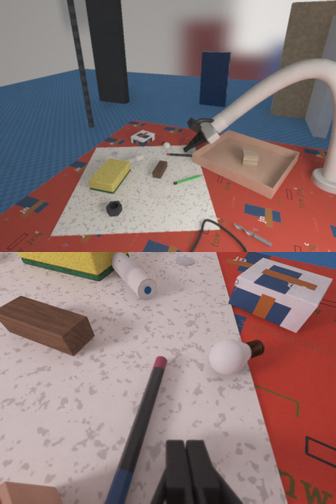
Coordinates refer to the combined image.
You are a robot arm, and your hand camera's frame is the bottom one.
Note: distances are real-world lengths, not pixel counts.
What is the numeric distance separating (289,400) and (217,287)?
0.144 m

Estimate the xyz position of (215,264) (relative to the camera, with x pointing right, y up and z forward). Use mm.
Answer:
(64, 152, 230)

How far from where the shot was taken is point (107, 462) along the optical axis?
87mm

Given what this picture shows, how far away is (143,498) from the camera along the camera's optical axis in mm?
79

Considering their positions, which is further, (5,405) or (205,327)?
(205,327)

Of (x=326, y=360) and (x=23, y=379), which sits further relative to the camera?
(x=326, y=360)

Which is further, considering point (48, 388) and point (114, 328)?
point (114, 328)

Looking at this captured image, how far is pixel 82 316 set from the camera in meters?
0.124

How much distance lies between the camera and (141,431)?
3.50 inches

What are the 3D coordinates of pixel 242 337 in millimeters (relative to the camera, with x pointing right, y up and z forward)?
(65, 35, 149)

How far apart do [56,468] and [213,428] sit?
3.32 inches

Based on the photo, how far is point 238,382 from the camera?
4.67 inches

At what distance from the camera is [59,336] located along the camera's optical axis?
112 mm

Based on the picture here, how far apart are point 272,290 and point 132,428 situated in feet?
0.508

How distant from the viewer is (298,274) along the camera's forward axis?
0.160 meters

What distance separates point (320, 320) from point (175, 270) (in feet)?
0.556

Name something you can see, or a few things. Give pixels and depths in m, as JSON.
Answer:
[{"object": "pencil", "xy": [136, 436], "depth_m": 0.087}, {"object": "coin", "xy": [185, 261], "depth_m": 0.228}, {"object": "box", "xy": [279, 293], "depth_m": 0.141}, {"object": "bulb", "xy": [233, 355], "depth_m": 0.104}, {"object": "block", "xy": [46, 324], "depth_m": 0.118}, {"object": "battery", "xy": [134, 276], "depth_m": 0.163}]

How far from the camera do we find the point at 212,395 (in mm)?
112
